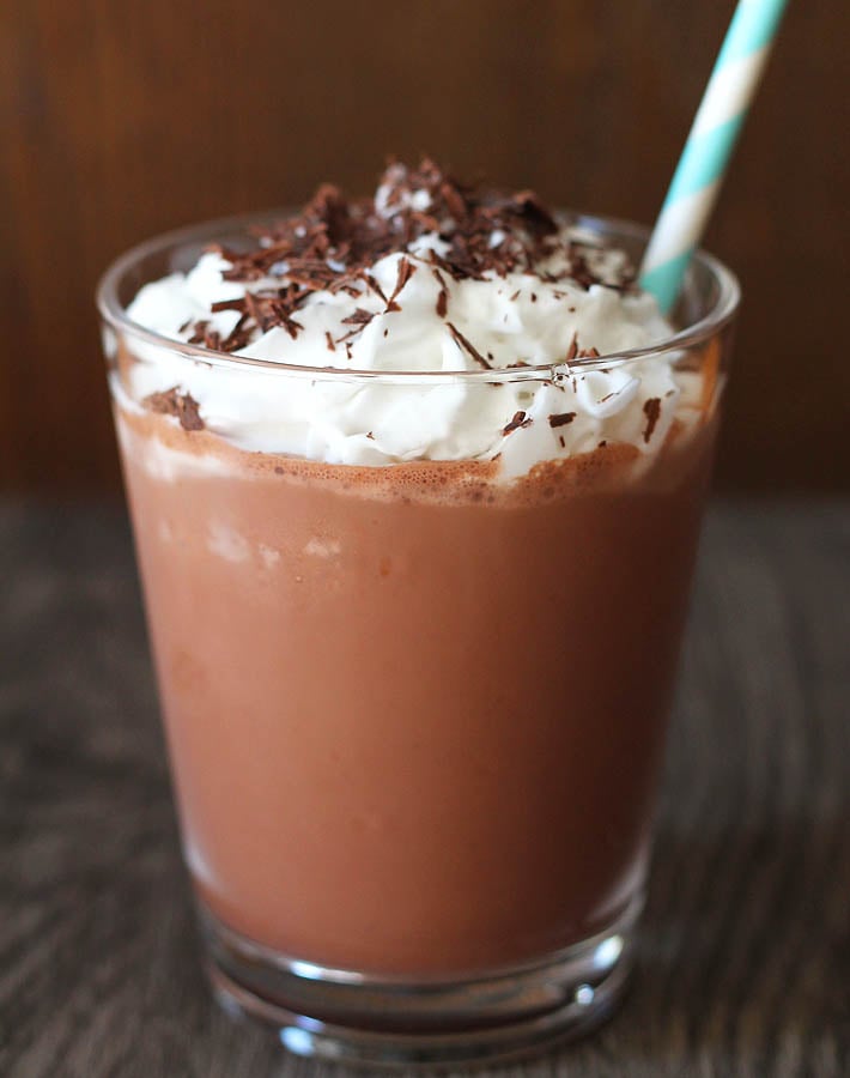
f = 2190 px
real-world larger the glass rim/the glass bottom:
The glass rim
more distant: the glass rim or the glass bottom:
The glass bottom
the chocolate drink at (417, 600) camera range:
28.0 cm
